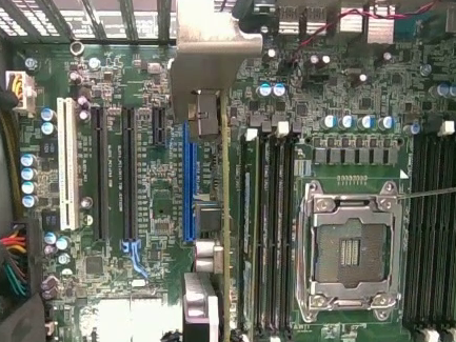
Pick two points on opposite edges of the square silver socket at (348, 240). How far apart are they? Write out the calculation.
Real size ≈ 8.3 cm
Edge pixels: (346, 310), (350, 195)
Size in pixels = sqrt((350 - 346)^2 + (310 - 195)^2) = 115 px
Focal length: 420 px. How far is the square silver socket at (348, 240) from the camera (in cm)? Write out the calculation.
Depth = focal length * real size / size in pixels = 420 * 8.3 / 115 = 30.3 cm
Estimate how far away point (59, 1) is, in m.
0.214
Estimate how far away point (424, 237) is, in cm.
29.7
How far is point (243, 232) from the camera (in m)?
0.292
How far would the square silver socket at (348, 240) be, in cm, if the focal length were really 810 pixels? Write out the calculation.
Depth = focal length * real size / size in pixels = 810 * 8.3 / 115 = 58.5 cm
